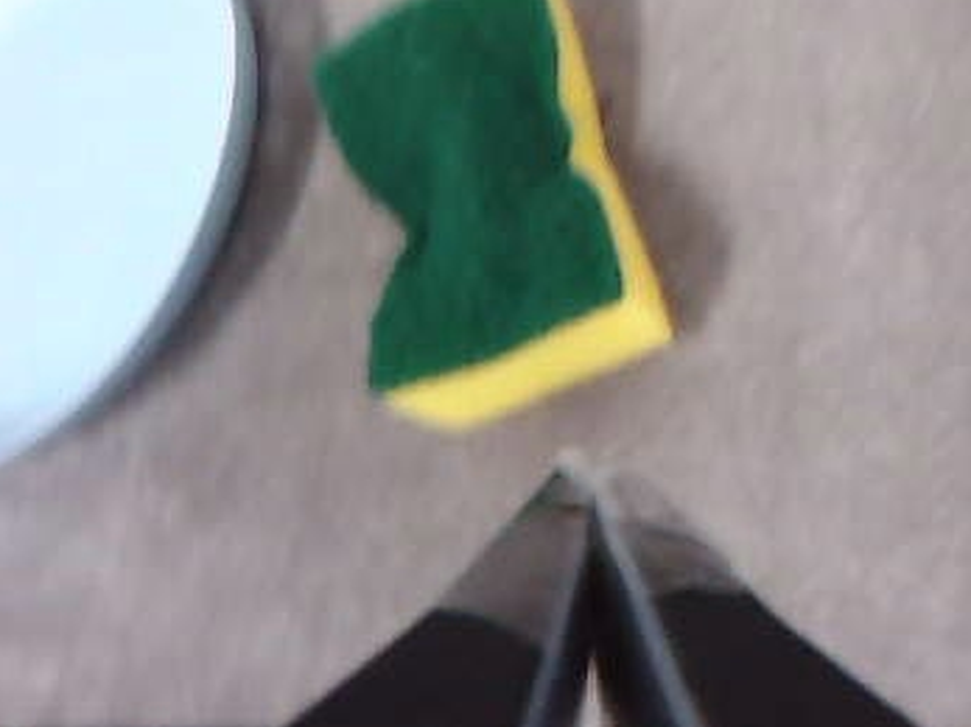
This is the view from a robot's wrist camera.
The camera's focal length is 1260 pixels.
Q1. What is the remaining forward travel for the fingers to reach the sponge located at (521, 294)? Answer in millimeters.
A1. 132 millimeters

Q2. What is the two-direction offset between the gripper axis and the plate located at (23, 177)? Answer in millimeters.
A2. 186 millimeters left, 55 millimeters down

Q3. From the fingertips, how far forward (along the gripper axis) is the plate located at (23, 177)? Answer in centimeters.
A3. 28 centimeters

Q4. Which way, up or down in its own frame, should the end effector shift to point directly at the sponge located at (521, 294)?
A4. down

